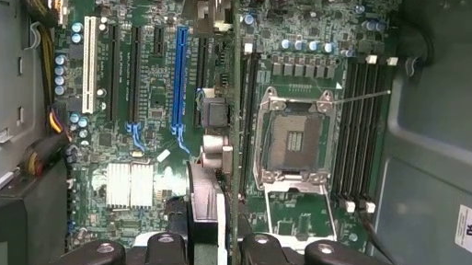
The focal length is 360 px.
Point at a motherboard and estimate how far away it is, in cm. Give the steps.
Pixel: (145, 85)
Opposite edges: (58, 109), (385, 109)
Apparent size = 385 - 58 = 327 px
True size ≈ 31.0 cm
Distance = focal length · true size / apparent size = 360 · 31.0 / 327 = 34.1 cm
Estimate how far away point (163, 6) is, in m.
0.329
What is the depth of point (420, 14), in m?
0.316
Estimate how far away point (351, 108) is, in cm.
35.0
